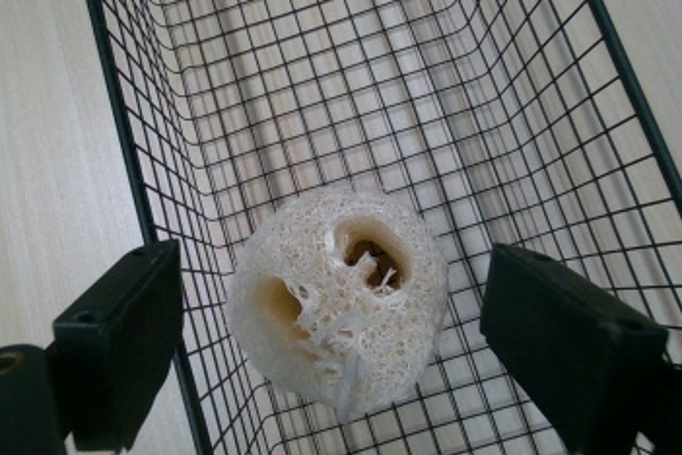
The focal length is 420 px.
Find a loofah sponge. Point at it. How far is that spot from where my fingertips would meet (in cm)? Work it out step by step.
Where the fingertips would meet: at (324, 257), depth: about 11.2 cm
Loofah sponge: at (335, 308), depth: about 11.3 cm
Forward = object depth - fingertip depth = 11.3 - 11.2 = 0.1 cm
Right of the fingertips: about 0.3 cm
Down from the fingertips: about 1.4 cm
Distance = sqrt(forward^2 + right^2 + down^2) = sqrt(0.1^2 + 0.3^2 + 1.4^2) = 1.4 cm
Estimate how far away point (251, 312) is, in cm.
11.8
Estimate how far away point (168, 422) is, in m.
0.194
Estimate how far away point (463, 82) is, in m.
0.201
